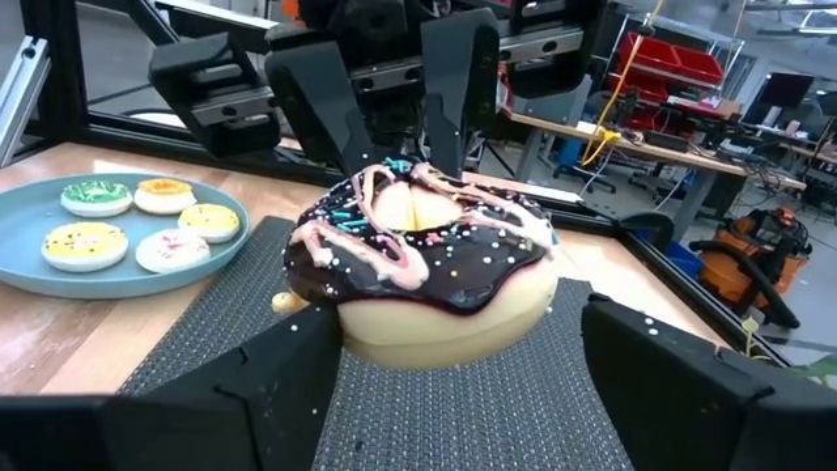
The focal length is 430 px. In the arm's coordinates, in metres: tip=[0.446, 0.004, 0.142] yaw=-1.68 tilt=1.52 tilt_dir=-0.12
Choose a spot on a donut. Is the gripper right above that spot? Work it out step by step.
Donut: at (420, 249)
Going straight down, the gripper lands at: (461, 310)
Gap right in the picture ≈ -0.014 m
Gap up in the picture ≈ -0.003 m
Picture right, in the arm's axes = (cos(yaw), sin(yaw)) = (cos(-1.68), sin(-1.68)) = (-0.109, -0.994)
Picture up, in the arm's axes = (-sin(yaw), cos(yaw)) = (0.994, -0.109)
Move = gap right * picture right + gap up * picture up = -0.014 * (-0.109, -0.994) + (-0.003) * (0.994, -0.109) = (-0.001, 0.014) m
Goal = tip + move = (0.446, 0.004) + (-0.001, 0.014) = (0.445, 0.018) m
Distance to move = sqrt((-0.001)^2 + 0.014^2) = 0.014 m
Lined up (within 0.02 m)? 0.014 < 0.02, so yes
